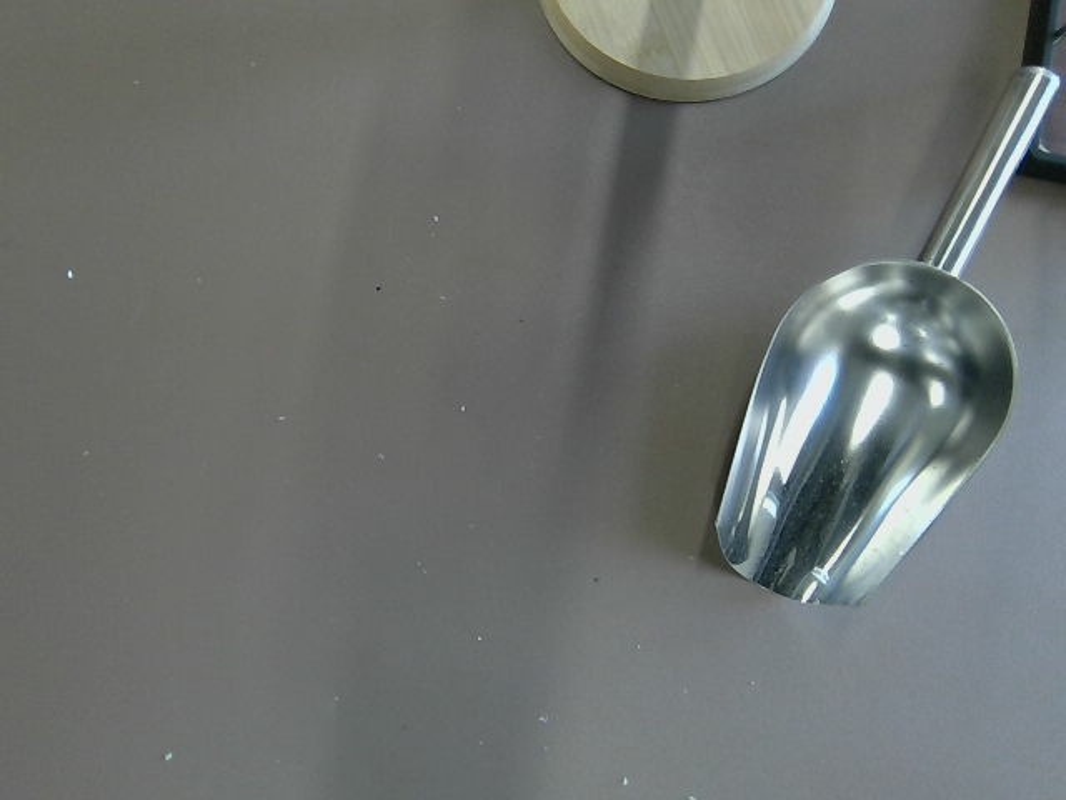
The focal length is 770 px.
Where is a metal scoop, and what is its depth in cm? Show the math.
Pixel: (878, 407)
Endpoints: (838, 276), (1006, 412)
Size in pixels = sqrt((1006 - 838)^2 + (412 - 276)^2) = 216 px
Real size: about 8.4 cm
Distance = focal length * real size / size in pixels = 770 * 8.4 / 216 = 29.9 cm
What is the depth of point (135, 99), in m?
0.38
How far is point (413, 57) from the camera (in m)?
0.38
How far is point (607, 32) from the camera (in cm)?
36.5
